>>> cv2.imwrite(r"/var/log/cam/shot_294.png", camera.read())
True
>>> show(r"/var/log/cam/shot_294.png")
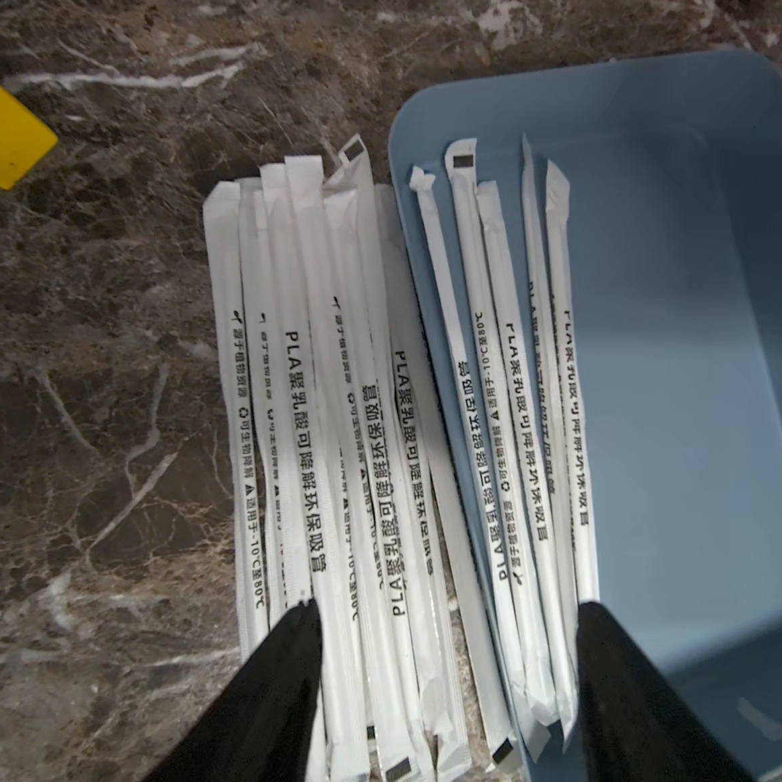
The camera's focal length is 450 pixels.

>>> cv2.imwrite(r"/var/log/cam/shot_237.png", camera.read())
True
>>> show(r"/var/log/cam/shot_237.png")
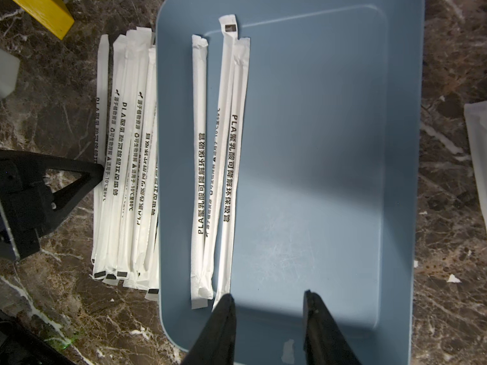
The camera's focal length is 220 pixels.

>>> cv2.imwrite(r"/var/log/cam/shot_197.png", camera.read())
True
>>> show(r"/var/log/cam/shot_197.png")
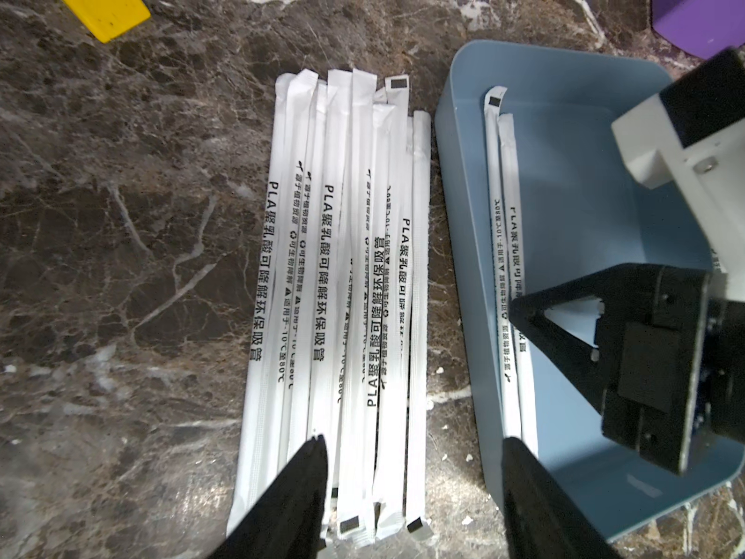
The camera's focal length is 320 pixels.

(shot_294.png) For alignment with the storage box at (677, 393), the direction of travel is right.
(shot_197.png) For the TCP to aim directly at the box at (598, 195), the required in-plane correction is 0.149 m right and 0.028 m up.
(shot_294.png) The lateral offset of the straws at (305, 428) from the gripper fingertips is 0.053 m left.
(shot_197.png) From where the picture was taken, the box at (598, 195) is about 0.244 m away.
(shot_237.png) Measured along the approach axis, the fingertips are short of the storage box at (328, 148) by 0.104 m.
